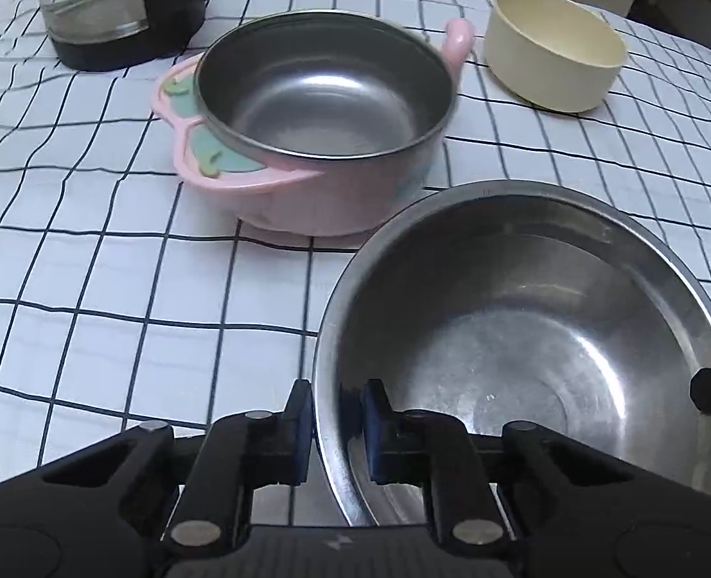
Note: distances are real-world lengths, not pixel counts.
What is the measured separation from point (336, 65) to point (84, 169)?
0.164 m

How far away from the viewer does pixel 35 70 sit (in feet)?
0.991

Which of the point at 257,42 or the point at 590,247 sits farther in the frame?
the point at 257,42

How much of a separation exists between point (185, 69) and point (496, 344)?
0.196 m

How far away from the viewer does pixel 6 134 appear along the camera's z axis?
0.265 metres

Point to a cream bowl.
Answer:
[555,47]

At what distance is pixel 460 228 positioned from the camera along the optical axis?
0.191m

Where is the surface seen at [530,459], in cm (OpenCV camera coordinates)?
(3.3, 3.2, 8.2)

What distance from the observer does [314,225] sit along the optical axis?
0.214 metres

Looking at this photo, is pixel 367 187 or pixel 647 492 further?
pixel 367 187

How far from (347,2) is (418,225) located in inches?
11.85

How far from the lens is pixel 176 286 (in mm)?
222

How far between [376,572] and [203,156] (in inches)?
6.67

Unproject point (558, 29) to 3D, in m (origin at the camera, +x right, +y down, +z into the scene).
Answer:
(0.172, -0.214, 0.334)

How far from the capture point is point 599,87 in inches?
11.35

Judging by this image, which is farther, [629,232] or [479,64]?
[479,64]

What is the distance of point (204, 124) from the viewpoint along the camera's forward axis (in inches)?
7.39

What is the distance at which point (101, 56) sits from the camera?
291mm

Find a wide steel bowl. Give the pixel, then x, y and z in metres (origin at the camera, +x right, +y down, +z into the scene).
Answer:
(535,336), at (0.080, 0.021, 0.203)
